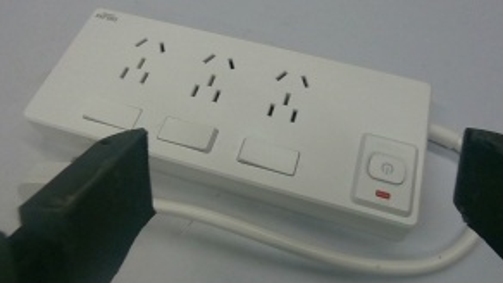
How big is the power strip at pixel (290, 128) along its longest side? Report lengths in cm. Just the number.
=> 21.0
